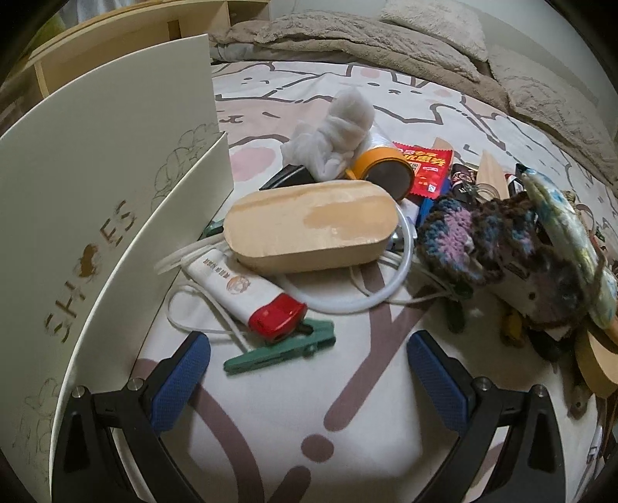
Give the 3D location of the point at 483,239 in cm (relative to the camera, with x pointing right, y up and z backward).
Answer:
(8.0, 1.2, -8.6)

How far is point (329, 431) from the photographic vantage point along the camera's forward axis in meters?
0.083

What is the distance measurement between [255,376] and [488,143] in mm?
391

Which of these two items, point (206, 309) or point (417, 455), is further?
point (206, 309)

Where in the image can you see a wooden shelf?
(115, 39)

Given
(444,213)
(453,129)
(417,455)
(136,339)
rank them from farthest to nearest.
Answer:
(453,129) > (444,213) > (136,339) > (417,455)

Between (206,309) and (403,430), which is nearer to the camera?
(403,430)

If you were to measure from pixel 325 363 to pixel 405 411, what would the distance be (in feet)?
0.147

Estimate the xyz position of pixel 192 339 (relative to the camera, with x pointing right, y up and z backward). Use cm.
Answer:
(-5.0, -3.2, -9.3)

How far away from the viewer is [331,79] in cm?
36.2

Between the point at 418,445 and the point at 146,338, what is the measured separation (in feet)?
0.481

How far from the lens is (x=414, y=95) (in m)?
0.322

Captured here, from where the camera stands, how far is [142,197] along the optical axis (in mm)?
86

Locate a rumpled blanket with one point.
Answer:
[347,42]

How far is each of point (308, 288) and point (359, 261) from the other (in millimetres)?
29

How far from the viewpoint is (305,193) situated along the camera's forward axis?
4.62 inches

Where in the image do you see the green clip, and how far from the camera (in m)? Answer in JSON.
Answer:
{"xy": [279, 350], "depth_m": 0.098}

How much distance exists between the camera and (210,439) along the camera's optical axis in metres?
0.079

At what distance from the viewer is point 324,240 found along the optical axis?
105mm

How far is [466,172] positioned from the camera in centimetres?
17.6
